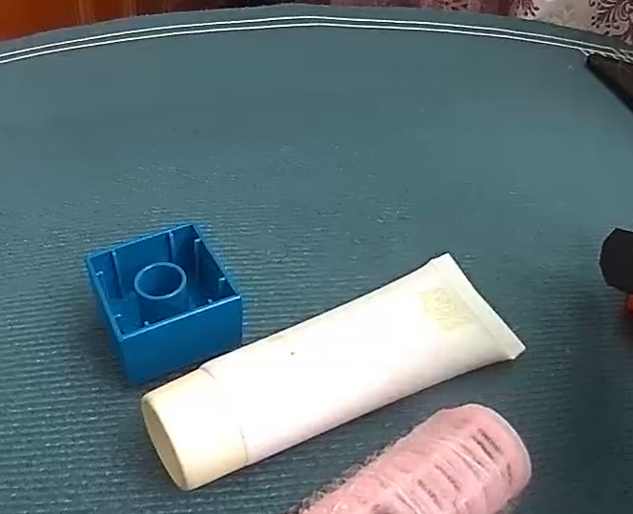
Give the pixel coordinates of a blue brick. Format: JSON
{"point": [166, 299]}
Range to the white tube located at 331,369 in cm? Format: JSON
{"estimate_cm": 12.8}
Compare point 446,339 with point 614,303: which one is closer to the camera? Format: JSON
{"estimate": "point 446,339"}
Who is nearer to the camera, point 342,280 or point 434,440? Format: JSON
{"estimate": "point 434,440"}
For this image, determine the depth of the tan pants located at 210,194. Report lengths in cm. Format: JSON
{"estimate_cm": null}
